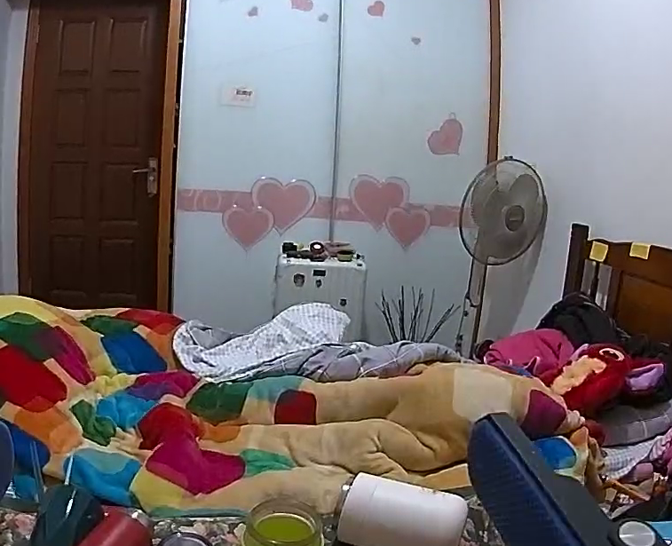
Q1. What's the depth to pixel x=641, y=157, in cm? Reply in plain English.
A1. It's roughly 158 cm from the lens.

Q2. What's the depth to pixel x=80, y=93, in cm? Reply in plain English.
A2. It's roughly 268 cm from the lens.

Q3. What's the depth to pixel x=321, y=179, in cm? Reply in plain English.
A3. It's roughly 246 cm from the lens.

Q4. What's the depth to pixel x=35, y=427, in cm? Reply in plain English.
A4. It's roughly 79 cm from the lens.

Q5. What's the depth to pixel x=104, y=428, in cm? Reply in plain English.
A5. It's roughly 95 cm from the lens.

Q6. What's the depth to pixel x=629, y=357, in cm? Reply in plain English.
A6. It's roughly 126 cm from the lens.

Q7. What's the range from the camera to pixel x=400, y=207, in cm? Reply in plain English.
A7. That's 254 cm.

